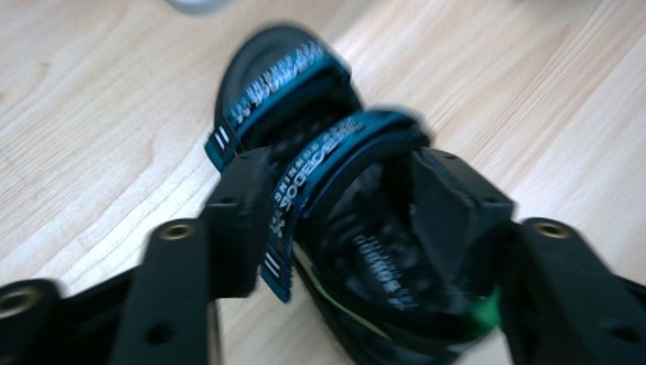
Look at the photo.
Report the depth value at the surface at x=206, y=108.
[A] 26.5 inches [B] 14.7 inches [C] 8.2 inches [D] 47.7 inches
[C] 8.2 inches
Give the depth of the surface at x=587, y=50 relative to the camera.
[A] 5.2 inches [B] 8.6 inches
[B] 8.6 inches
The surface at x=127, y=81 vs the surface at x=278, y=254: is the first one farther from the camera?
[A] Yes [B] No
[A] Yes
